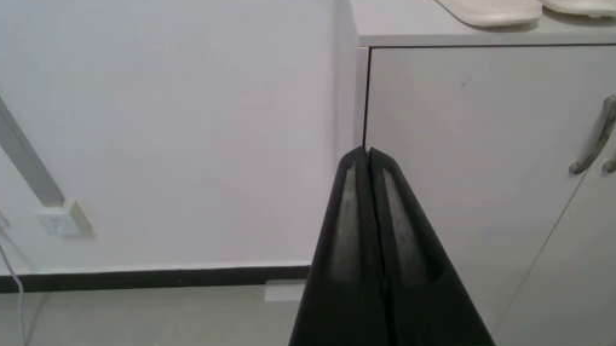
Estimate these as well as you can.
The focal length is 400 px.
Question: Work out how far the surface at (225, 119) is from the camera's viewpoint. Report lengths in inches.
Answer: Close to 24.5 in.

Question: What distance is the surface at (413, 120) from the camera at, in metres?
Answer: 0.324 m.

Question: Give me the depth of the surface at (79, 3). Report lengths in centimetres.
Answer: I'd say 51.5 cm.

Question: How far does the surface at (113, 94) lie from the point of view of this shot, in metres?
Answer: That's 0.594 m.

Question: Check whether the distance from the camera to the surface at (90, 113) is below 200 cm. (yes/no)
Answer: Yes

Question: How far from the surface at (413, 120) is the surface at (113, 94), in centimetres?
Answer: Roughly 46.9 cm in a straight line.

